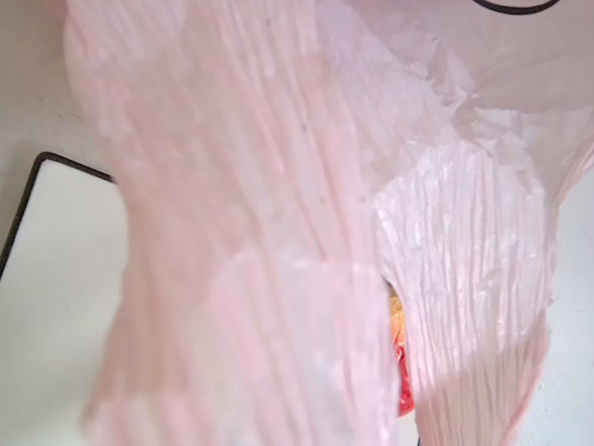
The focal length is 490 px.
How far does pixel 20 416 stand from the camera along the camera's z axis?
8.09 inches

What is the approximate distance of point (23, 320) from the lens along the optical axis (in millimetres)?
213

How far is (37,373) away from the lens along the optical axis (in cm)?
21.1

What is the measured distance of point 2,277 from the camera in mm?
212

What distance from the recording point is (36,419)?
207mm
